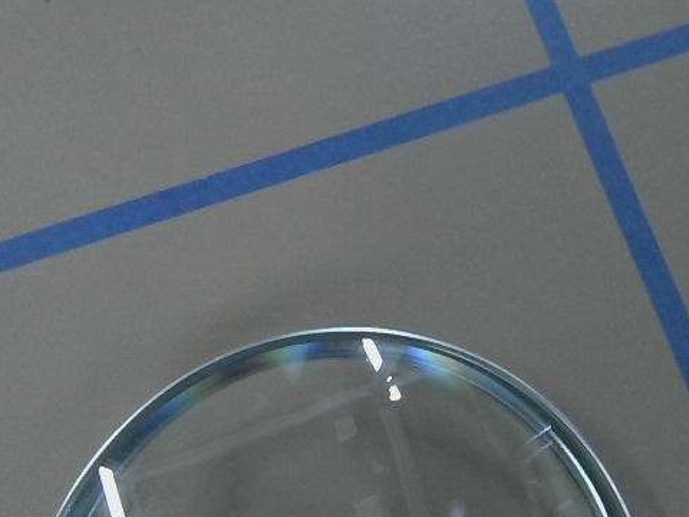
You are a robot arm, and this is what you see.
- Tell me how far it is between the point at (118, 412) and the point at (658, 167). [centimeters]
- 20 centimeters
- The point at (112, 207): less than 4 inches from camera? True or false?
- false
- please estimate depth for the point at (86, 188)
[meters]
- 0.22 meters
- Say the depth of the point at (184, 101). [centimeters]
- 23 centimeters
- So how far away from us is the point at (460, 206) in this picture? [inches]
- 9 inches
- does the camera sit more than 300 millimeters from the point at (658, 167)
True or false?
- false
